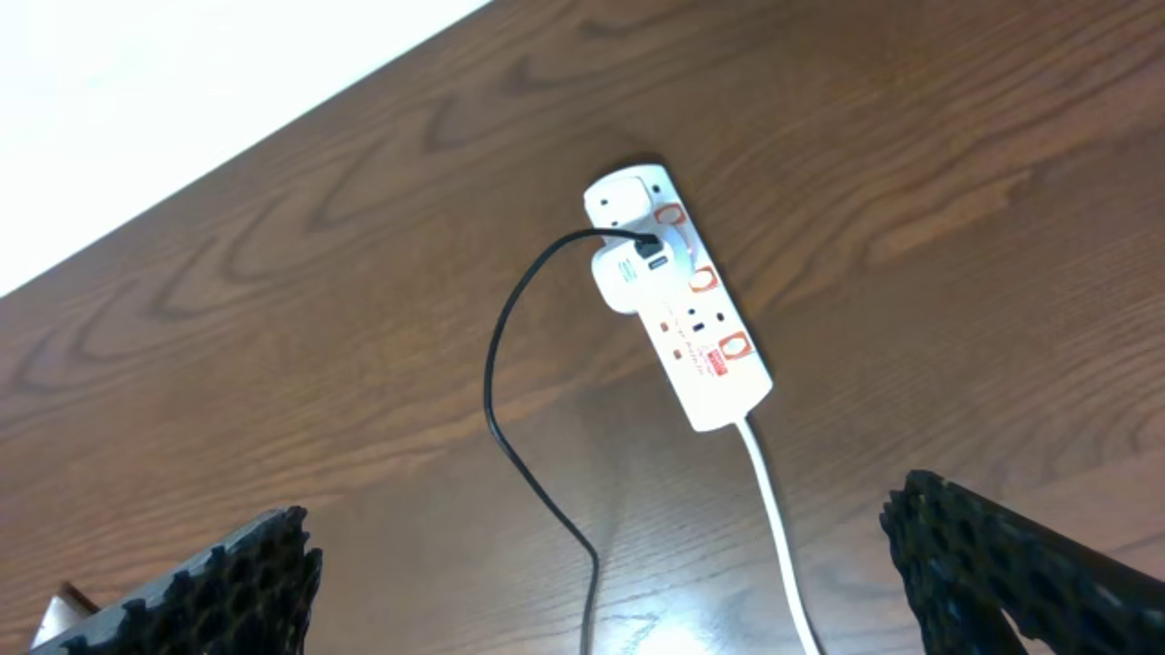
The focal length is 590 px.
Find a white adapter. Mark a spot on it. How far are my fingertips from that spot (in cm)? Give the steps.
Where the fingertips would meet: pixel (575, 541), depth ~ 9.5 cm
White adapter: pixel (661, 282), depth ~ 41.1 cm
Forward = object depth - fingertip depth = 41.1 - 9.5 = 31.6 cm
Right of the fingertips ~ 5.9 cm
Down from the fingertips ~ -6.4 cm
Straight-line distance = sqrt(forward**2 + right**2 + down**2) = sqrt(31.6**2 + 5.9**2 + (-6.4)**2) = 32.8 cm
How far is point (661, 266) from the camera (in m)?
0.409
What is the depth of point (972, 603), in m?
0.076
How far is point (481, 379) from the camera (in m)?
0.497
